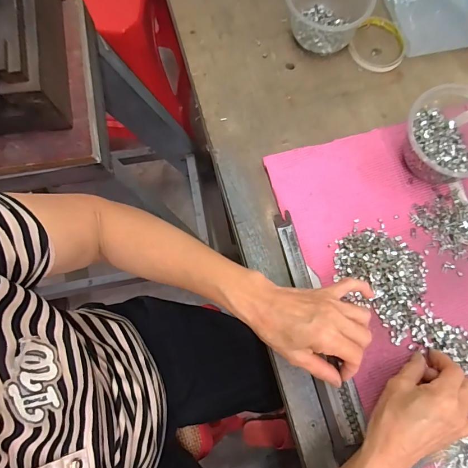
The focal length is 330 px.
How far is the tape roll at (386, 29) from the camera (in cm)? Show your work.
Opposite edges: (348, 46), (405, 46)
Real size ≈ 8.2 cm
Size in the image = 405 - 348 = 57 px
Distance = focal length × real size / size in the image = 330 × 8.2 / 57 = 47.5 cm
